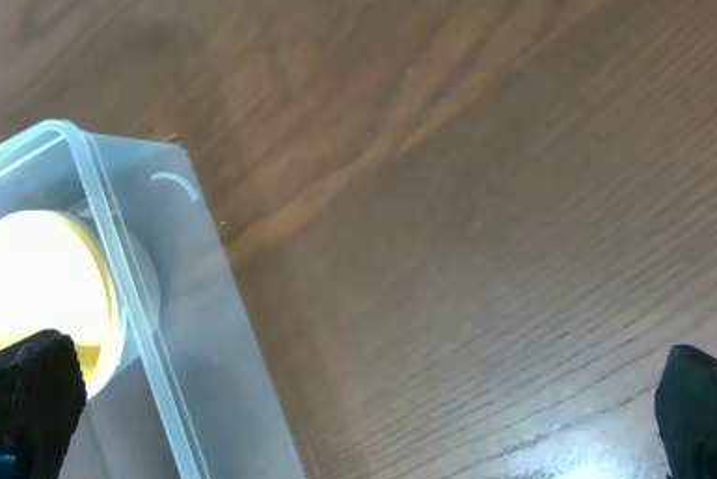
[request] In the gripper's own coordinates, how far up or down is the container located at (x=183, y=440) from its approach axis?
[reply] 154 millimeters down
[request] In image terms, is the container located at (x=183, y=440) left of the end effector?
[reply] Yes
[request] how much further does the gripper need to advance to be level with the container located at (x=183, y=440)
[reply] 124 millimeters
